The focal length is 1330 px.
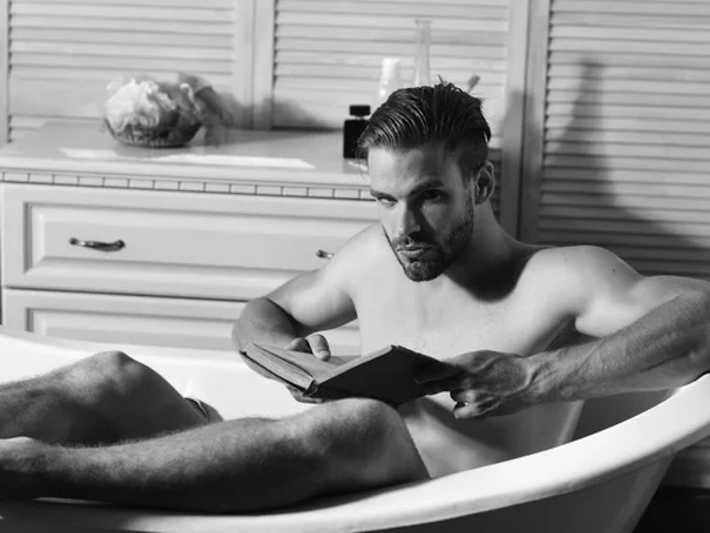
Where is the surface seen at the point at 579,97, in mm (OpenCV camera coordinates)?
(517, -389, 3072)

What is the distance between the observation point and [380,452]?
1673mm

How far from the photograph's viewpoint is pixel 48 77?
3208 mm

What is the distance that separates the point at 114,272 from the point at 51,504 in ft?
4.56

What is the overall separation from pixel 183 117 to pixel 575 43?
91cm

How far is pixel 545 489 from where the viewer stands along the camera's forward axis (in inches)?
60.8

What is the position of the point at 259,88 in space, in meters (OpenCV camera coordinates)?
(-0.23, -0.42, 3.17)

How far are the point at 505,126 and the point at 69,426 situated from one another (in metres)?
1.51

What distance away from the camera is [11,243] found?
285 cm

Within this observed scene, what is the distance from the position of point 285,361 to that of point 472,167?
0.41 meters

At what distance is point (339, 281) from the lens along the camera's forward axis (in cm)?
224

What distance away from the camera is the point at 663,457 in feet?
5.51

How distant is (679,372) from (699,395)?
0.07 meters

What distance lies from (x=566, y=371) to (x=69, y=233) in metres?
1.39

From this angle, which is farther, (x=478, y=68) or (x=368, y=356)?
(x=478, y=68)

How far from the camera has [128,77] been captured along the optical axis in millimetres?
3035

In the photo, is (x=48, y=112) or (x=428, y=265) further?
(x=48, y=112)

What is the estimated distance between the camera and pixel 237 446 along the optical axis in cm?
158

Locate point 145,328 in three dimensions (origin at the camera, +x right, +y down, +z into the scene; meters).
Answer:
(-0.46, 0.13, 2.90)

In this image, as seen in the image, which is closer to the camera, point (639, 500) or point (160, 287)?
point (639, 500)

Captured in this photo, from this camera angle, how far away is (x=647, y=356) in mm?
1795
